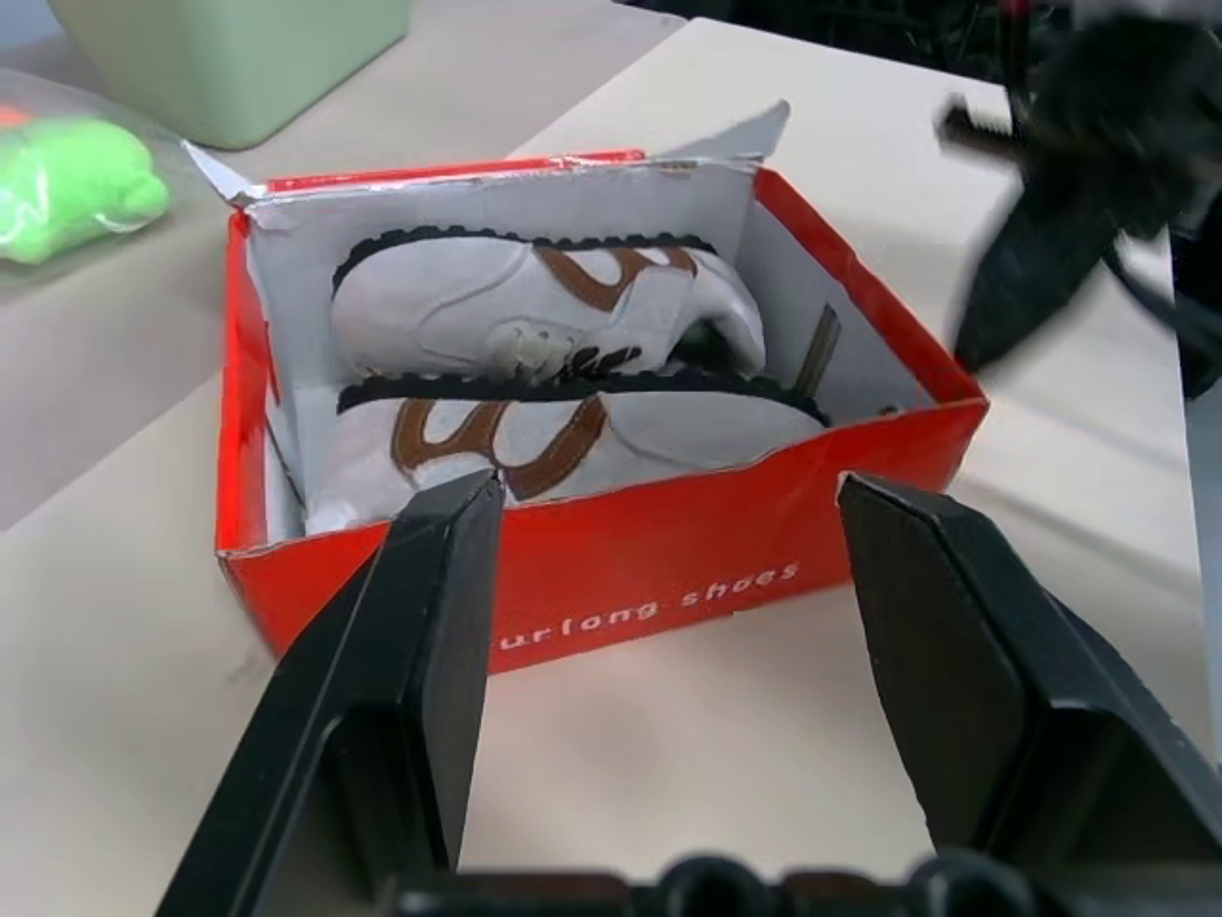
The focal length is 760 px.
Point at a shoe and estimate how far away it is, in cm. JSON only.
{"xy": [430, 304], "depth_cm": 25.5}
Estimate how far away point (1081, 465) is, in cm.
30.2
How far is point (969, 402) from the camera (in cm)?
19.8
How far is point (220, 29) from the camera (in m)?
0.381
